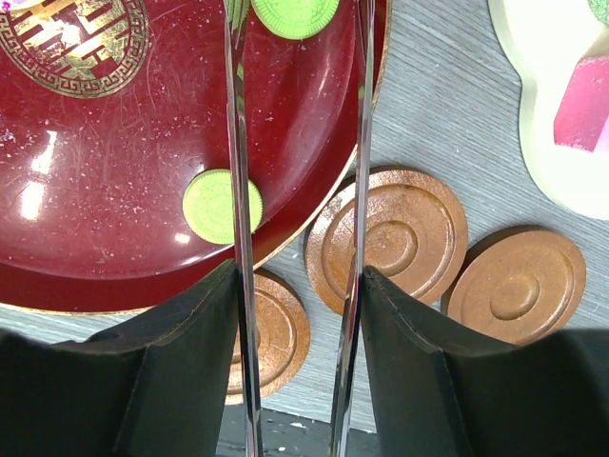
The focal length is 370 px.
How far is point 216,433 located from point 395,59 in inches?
7.83

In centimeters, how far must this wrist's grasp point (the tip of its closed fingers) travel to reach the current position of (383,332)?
5.6

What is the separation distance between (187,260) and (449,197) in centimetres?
16.7

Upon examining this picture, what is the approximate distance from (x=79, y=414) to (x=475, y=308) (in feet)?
0.895

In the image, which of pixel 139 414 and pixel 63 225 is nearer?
pixel 139 414

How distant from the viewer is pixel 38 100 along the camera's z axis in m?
0.185

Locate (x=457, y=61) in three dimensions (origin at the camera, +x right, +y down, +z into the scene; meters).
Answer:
(0.087, -0.096, 0.213)

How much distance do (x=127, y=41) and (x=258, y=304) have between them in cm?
16.4

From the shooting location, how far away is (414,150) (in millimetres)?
229

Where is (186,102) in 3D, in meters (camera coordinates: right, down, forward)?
(-0.063, -0.066, 0.196)

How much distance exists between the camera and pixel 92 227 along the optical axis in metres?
0.213

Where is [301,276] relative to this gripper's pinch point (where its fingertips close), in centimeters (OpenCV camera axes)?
(0.0, 1.4, 10.0)

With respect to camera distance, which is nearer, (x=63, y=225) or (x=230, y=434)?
(x=63, y=225)

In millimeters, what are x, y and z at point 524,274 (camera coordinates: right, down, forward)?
(160, 34, 270)

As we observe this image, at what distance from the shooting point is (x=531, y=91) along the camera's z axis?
0.713ft

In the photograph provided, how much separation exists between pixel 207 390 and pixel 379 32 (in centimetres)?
17.0

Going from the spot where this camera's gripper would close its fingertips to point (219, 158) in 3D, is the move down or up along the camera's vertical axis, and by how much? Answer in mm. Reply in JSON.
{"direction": "up", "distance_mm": 57}

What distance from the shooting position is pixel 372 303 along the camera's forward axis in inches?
4.55

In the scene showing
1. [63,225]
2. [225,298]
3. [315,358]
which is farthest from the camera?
[315,358]

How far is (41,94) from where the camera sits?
0.606 ft

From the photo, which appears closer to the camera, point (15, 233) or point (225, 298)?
point (225, 298)

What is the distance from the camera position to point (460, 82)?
21.7cm

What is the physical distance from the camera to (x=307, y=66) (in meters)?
0.198

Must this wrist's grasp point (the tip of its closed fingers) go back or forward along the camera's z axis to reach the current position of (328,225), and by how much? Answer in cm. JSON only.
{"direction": "forward", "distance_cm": 7.8}

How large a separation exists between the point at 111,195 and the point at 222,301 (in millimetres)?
134

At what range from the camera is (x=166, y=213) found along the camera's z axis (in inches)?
8.52

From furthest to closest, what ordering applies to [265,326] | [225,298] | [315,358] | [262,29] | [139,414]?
1. [315,358]
2. [265,326]
3. [262,29]
4. [225,298]
5. [139,414]
